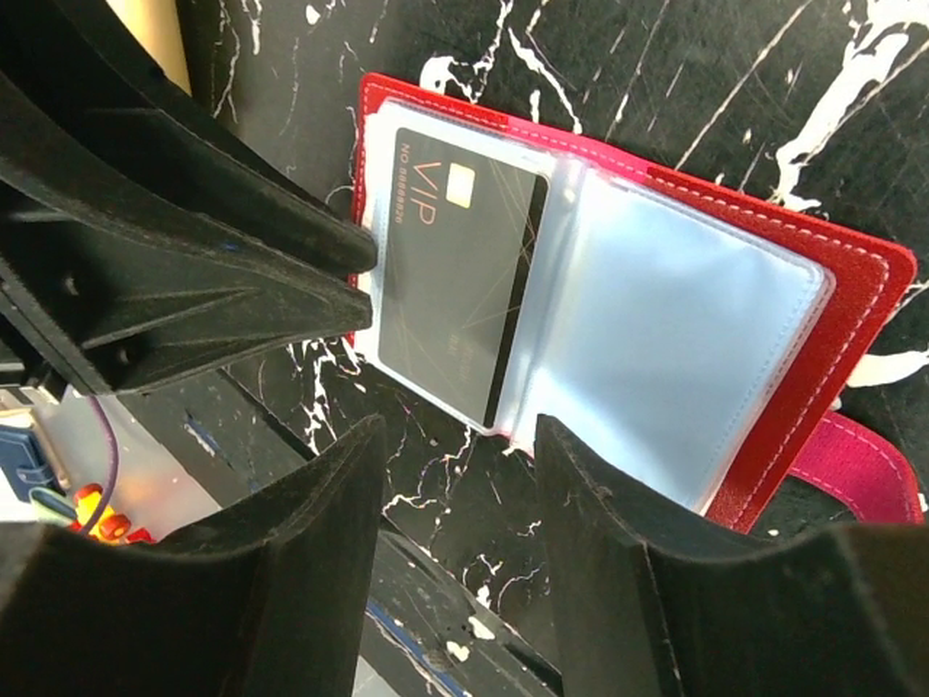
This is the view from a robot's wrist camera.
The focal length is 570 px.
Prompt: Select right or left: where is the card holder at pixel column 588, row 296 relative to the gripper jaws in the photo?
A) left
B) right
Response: B)

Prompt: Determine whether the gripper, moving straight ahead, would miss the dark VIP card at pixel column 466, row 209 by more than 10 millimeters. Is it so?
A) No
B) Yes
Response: B)

